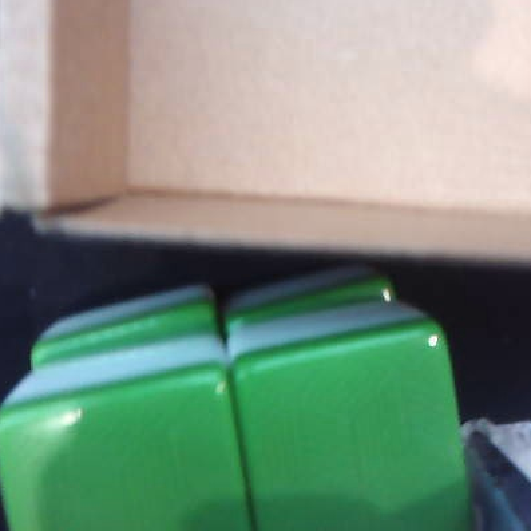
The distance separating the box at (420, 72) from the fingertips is 87 mm.
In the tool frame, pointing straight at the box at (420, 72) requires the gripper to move up.
